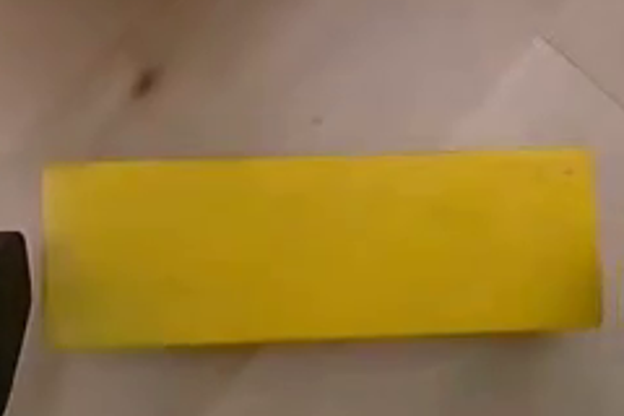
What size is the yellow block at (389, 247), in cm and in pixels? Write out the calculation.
Physical size ~ 7.3 cm
Edges: (44, 256), (597, 242)
Size in pixels = sqrt((597 - 44)**2 + (256 - 242)**2) = 553 px
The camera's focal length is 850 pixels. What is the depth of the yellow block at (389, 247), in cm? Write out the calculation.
Depth = focal length * physical size / size in pixels = 850 * 7.3 / 553 = 11.2 cm
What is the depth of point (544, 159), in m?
0.114
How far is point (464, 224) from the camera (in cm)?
11.2
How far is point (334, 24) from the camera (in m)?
0.130
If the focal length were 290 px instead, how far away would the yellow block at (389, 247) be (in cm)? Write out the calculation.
Depth = focal length * physical size / size in pixels = 290 * 7.3 / 553 = 3.8 cm
